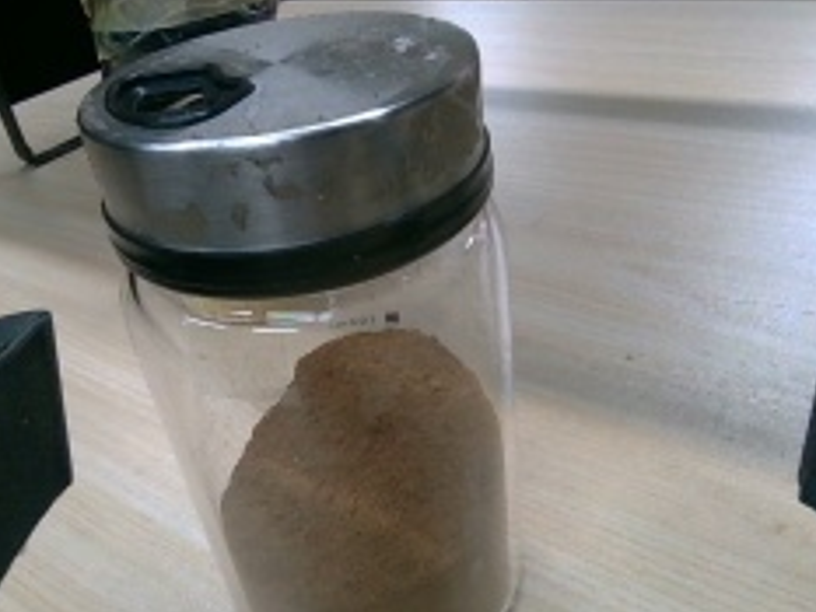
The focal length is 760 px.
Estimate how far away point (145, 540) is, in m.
0.177
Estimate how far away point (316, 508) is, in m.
0.113
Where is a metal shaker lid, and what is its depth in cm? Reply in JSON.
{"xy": [285, 141], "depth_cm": 8.3}
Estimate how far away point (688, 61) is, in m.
0.404
